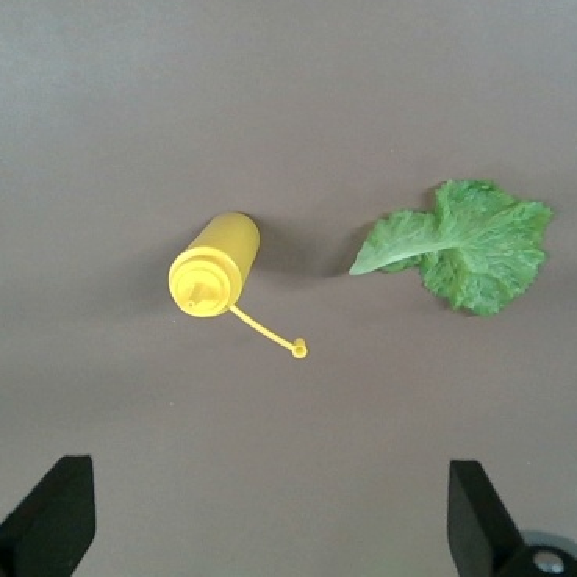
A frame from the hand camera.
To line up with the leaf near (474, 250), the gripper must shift right.
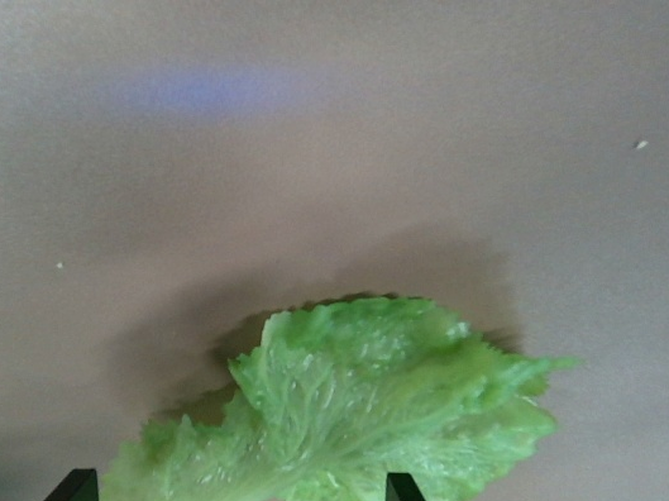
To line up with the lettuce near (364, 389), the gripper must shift right.
